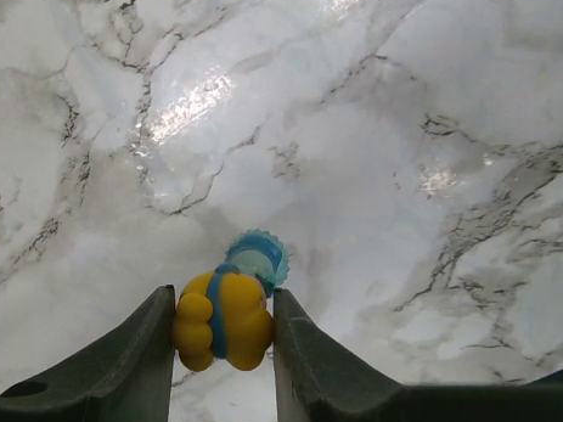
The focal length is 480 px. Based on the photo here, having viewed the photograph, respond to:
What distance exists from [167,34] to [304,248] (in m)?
0.105

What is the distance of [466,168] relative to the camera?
19.9 cm

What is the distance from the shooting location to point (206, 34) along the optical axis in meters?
0.191

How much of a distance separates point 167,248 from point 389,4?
13.4 cm

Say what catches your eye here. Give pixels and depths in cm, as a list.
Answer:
- marble table [376,113]: 19.5 cm

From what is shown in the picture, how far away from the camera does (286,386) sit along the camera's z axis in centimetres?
9.7

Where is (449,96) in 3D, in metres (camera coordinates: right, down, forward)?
(0.065, -0.044, 0.193)

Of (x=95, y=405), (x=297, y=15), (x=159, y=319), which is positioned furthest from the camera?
(x=297, y=15)

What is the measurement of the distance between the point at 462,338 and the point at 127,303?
6.04 inches

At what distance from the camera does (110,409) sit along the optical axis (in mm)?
72

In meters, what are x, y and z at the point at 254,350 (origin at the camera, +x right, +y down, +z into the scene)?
(-0.008, 0.040, 0.133)

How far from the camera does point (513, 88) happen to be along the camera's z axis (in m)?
0.192

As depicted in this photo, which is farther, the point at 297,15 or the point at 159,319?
the point at 297,15

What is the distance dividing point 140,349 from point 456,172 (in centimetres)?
15.2

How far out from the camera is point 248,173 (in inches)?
7.95

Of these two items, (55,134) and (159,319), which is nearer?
(159,319)

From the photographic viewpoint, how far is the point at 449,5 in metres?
0.186

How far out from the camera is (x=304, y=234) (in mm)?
207
